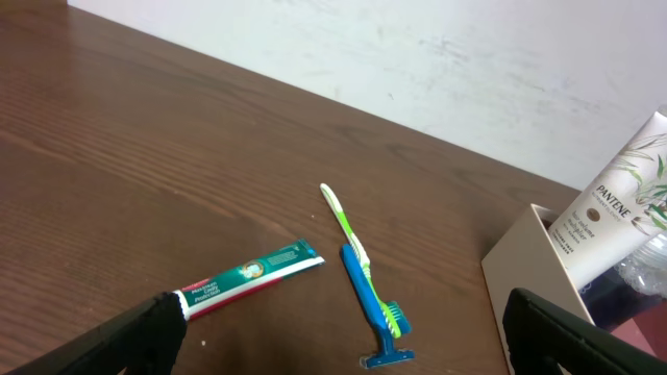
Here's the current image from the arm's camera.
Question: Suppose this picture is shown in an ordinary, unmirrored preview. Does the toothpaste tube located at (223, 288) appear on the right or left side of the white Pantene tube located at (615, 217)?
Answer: left

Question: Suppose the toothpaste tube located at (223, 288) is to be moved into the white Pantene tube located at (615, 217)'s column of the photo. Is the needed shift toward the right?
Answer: yes

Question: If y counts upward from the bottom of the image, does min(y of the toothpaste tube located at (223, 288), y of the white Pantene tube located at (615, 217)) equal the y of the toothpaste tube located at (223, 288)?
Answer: yes

